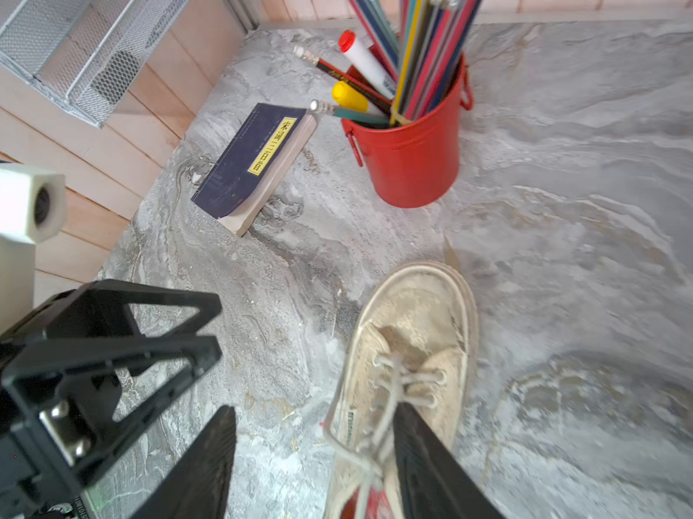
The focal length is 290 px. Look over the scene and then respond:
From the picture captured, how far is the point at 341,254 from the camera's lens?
33.1 cm

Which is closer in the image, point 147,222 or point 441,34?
point 441,34

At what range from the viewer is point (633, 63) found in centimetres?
30.1

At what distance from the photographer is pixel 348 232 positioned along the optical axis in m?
0.34

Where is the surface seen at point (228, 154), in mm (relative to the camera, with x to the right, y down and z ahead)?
(-191, -157, 445)

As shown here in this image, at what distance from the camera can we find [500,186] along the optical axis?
0.30m

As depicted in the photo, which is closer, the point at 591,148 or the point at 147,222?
the point at 591,148

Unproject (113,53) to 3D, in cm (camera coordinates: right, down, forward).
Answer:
(-30.7, -25.4, 34.9)

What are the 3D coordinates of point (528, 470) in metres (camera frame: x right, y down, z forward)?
(0.129, 0.142, 0.226)

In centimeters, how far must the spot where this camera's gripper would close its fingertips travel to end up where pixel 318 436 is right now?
20.9

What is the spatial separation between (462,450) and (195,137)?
22.71 inches

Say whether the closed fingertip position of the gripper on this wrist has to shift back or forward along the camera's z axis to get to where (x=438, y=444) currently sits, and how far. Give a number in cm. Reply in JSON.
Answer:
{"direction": "back", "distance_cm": 1.7}

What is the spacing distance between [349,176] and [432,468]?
32.7cm

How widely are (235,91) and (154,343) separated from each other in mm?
520

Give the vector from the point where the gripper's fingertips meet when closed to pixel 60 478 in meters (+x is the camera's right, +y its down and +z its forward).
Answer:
(-0.112, 0.038, 0.017)

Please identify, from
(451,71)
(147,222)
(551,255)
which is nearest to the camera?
(451,71)

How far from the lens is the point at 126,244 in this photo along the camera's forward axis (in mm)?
471

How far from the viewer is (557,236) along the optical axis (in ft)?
0.89

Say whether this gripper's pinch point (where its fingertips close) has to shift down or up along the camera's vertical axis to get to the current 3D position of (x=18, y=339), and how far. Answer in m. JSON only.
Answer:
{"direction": "up", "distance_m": 0.017}

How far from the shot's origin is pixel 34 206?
0.361 feet

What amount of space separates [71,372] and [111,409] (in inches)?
1.02

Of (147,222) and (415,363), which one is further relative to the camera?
(147,222)

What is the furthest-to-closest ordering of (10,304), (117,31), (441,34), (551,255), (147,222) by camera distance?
(147,222) → (117,31) → (551,255) → (441,34) → (10,304)

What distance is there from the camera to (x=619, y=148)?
0.28 metres

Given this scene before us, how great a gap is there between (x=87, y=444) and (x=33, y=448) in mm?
19

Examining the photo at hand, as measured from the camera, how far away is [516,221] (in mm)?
285

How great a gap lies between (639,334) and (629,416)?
0.05 metres
